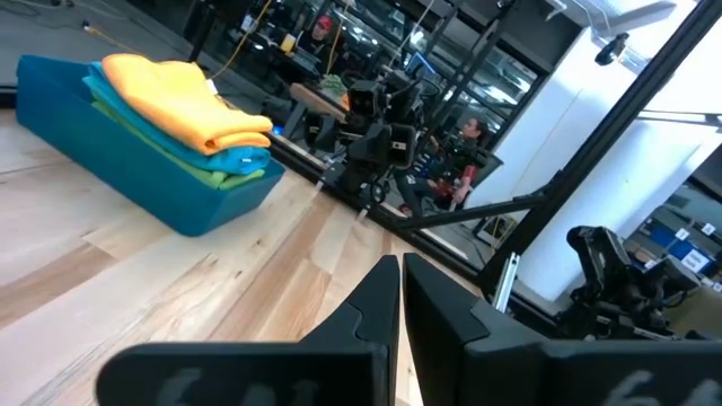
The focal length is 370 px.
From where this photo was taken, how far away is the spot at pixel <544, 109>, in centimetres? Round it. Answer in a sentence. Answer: From the lens, the spot at pixel <544, 109> is about 386cm away.
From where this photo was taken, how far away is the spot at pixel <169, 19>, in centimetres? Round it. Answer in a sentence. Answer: From the lens, the spot at pixel <169, 19> is about 400cm away.
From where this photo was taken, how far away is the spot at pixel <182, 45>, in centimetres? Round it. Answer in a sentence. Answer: From the lens, the spot at pixel <182, 45> is about 403cm away.
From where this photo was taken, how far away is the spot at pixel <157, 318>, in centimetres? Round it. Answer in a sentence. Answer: From the lens, the spot at pixel <157, 318> is about 28cm away.
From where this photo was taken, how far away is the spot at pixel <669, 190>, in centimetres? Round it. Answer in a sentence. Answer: From the lens, the spot at pixel <669, 190> is about 360cm away.
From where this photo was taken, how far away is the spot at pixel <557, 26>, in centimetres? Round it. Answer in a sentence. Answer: From the lens, the spot at pixel <557, 26> is about 369cm away.
